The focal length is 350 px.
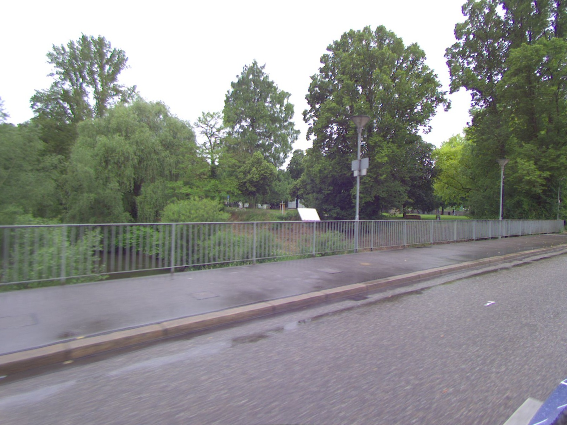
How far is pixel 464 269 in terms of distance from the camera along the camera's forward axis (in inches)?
359

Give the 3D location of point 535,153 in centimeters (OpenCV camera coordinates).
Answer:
(1835, -413, 2520)

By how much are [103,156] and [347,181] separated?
3192 cm

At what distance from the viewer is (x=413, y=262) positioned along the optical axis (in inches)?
361

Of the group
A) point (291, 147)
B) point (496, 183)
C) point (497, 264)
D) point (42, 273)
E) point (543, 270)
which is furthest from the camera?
point (291, 147)

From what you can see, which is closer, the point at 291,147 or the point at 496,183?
the point at 496,183

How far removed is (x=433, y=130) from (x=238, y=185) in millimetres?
28284

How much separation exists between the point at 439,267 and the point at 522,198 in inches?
1028

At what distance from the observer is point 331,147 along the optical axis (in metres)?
36.3

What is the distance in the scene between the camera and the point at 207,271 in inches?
1117

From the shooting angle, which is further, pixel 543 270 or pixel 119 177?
pixel 119 177

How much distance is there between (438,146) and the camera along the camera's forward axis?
159 feet

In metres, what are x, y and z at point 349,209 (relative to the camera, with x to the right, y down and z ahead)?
(7.45, -0.29, 39.76)

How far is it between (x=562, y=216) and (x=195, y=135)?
48.2 metres

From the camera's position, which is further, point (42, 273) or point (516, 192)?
point (516, 192)

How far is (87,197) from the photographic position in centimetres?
4151

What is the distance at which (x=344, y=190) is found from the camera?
144 ft

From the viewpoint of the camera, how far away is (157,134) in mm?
53536

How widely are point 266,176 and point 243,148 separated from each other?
778 inches

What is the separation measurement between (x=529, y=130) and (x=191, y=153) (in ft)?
134

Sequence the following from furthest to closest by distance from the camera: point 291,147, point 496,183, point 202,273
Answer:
point 291,147 > point 496,183 > point 202,273

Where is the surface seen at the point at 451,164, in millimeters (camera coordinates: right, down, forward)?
(21904, -6016, 45416)

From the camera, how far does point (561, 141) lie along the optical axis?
2648cm
